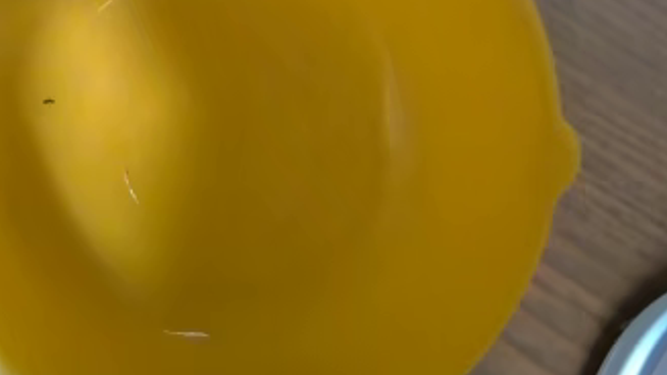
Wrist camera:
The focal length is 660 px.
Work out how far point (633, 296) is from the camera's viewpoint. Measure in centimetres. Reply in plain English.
From the viewpoint of this photo, point (633, 296) is 27 cm away.

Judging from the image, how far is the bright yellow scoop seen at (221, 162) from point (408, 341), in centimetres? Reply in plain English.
Measured in 3D, the distance from the bright yellow scoop seen at (221, 162) to point (408, 341) is 4 cm.

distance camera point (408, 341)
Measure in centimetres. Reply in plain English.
The depth of point (408, 341) is 9 cm.

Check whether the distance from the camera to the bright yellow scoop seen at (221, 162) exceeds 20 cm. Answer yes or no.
No

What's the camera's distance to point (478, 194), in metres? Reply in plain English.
The estimated depth of point (478, 194) from the camera is 0.09 m.

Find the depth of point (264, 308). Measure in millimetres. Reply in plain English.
From the lens, point (264, 308) is about 92 mm away.

